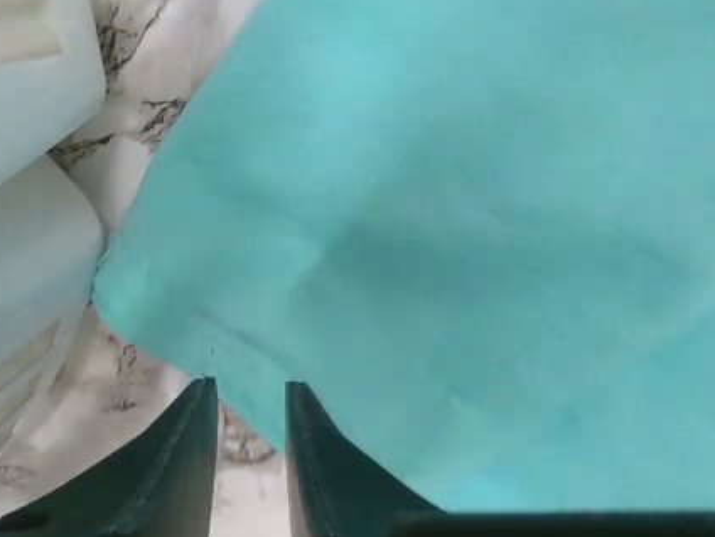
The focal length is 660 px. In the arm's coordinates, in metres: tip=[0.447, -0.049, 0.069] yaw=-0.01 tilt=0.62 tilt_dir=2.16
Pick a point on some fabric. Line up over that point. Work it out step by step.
Fabric: pixel (483, 186)
Where the gripper would land: (316, 319)
Error right in the picture: about 0.043 m
Error up in the picture: about 0.041 m
Picture right, in the arm's axes = (cos(yaw), sin(yaw)) = (cos(-0.01), sin(-0.01)) = (1.000, -0.010)
Picture up, in the arm's axes = (-sin(yaw), cos(yaw)) = (0.010, 1.000)
Move = error right * picture right + error up * picture up = 0.043 * (1.000, -0.010) + 0.041 * (0.010, 1.000) = (0.043, 0.041) m
Target = tip + move = (0.447, -0.049) + (0.043, 0.041) = (0.490, -0.008) m
Length of the move = sqrt(0.043^2 + 0.041^2) = 0.059 m
Already lined up (within 0.02 m)? 0.059 >= 0.02, so no
